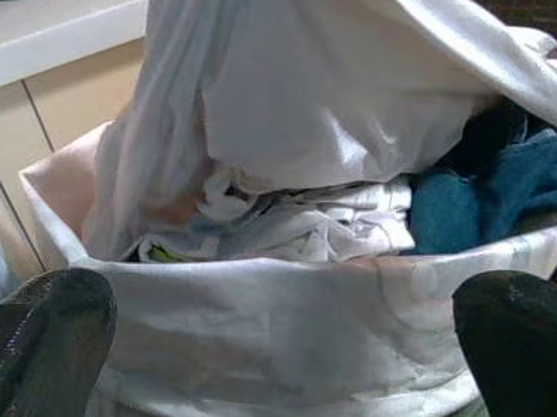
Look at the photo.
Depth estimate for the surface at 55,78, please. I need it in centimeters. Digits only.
54.1
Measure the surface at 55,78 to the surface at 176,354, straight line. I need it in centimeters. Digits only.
34.0
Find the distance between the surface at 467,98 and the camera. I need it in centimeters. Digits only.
40.7
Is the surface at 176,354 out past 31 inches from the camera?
No
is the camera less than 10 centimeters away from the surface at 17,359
Yes
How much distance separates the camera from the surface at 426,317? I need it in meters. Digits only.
0.335
